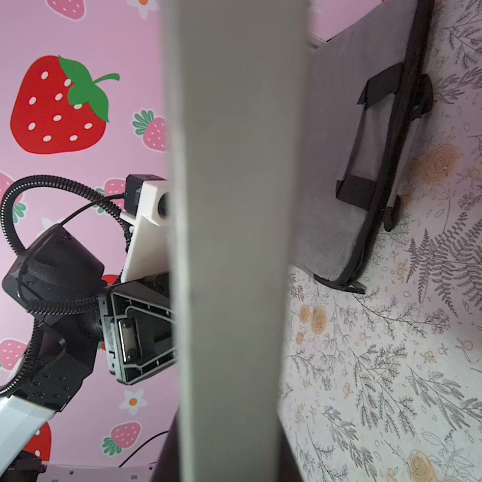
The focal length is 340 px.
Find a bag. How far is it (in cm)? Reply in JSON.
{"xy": [370, 90], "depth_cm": 48.2}
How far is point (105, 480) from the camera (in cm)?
43.3
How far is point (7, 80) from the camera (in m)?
0.636
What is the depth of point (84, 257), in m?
0.301
